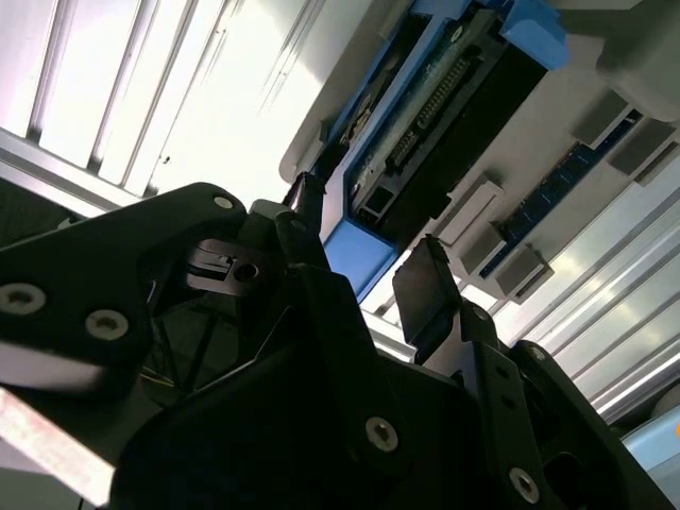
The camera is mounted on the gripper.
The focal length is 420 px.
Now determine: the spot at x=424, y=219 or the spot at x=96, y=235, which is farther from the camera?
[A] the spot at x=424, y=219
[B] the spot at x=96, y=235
[A] the spot at x=424, y=219
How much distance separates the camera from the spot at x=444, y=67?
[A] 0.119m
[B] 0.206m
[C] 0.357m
[A] 0.119m
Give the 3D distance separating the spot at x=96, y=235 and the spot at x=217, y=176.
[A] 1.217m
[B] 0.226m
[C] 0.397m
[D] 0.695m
[B] 0.226m
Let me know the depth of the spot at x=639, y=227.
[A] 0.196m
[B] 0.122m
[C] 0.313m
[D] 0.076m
[C] 0.313m
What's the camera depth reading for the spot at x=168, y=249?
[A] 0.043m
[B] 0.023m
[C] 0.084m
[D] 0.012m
[C] 0.084m
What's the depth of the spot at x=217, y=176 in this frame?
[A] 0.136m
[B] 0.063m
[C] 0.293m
[C] 0.293m
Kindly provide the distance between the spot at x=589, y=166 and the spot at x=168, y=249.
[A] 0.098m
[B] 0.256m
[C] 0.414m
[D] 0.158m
[B] 0.256m
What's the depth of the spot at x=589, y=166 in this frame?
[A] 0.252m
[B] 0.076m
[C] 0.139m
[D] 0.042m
[A] 0.252m
